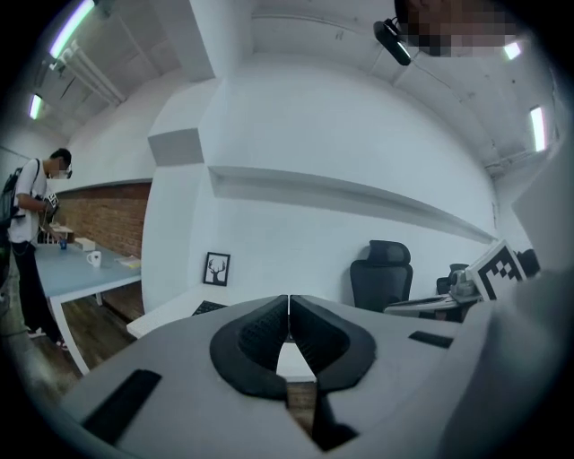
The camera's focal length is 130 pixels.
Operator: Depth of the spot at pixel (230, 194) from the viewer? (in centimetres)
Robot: It's roughly 85.7 centimetres from the lens.
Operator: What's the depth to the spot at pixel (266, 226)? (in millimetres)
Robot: Depth: 857 millimetres.
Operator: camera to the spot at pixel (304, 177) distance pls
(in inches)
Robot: Roughly 30.8 inches.
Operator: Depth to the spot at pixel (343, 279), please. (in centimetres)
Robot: It's 85.9 centimetres away.
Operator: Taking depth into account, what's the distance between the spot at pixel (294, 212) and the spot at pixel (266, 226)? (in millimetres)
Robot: Somewhere around 200 millimetres.
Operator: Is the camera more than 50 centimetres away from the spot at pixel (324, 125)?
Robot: Yes.
